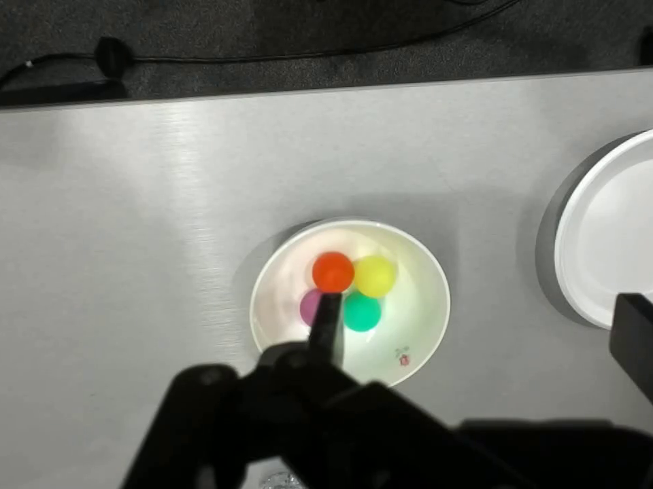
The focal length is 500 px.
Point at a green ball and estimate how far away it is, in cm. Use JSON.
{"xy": [363, 313], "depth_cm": 47.4}
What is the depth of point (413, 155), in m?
0.47
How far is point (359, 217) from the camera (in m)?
0.46
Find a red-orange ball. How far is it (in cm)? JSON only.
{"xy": [332, 265], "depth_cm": 45.5}
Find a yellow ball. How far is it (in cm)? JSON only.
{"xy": [375, 269], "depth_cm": 46.4}
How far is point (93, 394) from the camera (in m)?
0.52
